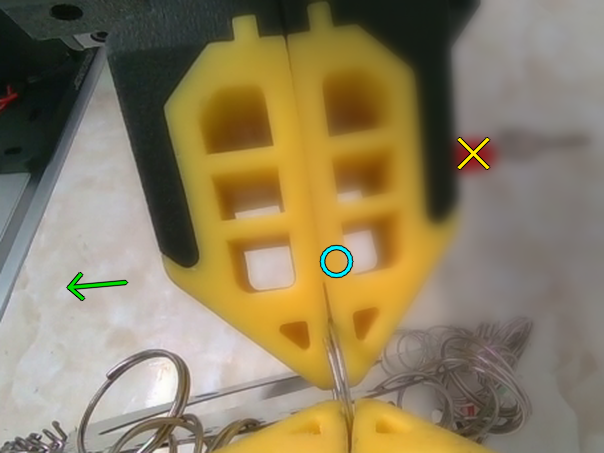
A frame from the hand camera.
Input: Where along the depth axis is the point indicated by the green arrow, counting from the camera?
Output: 0.281 m.
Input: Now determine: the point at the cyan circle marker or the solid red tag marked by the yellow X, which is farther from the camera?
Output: The solid red tag marked by the yellow X.
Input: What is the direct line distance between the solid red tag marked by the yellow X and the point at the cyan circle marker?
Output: 0.231 m.
